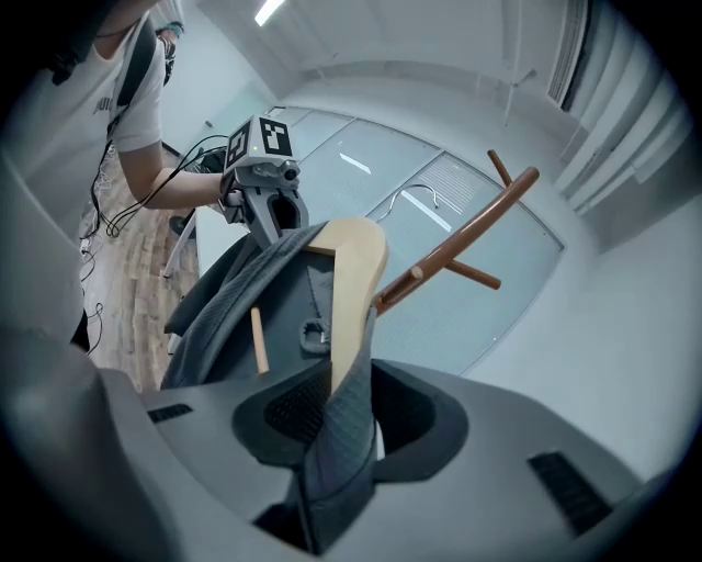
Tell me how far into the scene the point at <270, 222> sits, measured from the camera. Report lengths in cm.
18.2 centimetres
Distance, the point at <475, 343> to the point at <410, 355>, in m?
0.316 metres
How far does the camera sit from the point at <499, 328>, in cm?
61.7 centimetres
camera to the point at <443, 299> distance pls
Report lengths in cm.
73.7 centimetres
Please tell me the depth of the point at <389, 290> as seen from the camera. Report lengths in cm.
23.2 centimetres
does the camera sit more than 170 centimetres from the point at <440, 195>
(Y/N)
N
